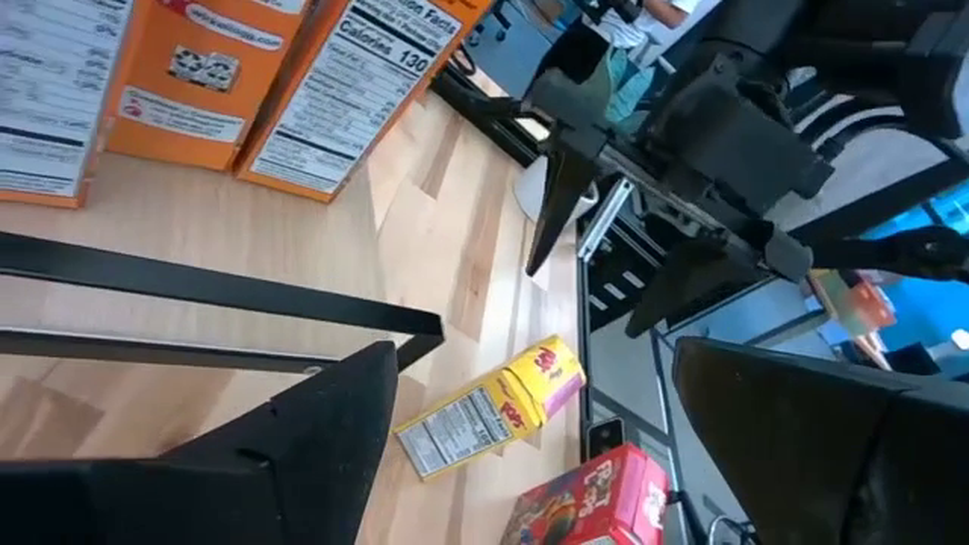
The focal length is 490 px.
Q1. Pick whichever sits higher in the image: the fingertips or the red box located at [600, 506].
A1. The fingertips are higher in the image.

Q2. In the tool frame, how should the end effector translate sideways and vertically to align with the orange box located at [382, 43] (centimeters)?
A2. Move 4.6cm left and 7.3cm up.

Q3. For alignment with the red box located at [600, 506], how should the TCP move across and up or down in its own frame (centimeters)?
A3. You'd move 6.4cm right and 19.9cm down.

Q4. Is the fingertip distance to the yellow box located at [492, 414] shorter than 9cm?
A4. no

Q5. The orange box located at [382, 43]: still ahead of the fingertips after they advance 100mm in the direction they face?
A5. no

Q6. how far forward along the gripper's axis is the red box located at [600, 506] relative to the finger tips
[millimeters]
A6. 157mm along the approach axis.

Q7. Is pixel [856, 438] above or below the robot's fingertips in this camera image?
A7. In the camera image, pixel [856, 438] is below the robot's fingertips.

